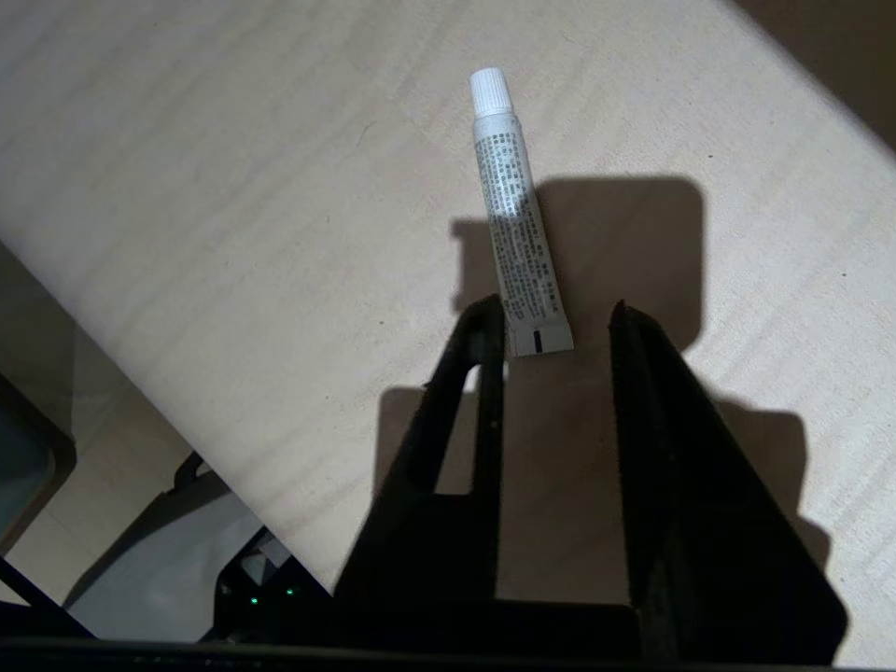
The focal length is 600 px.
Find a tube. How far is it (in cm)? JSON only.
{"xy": [518, 215], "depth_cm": 15.8}
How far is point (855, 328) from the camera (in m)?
0.15
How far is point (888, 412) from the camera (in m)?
0.15
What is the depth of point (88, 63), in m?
0.17
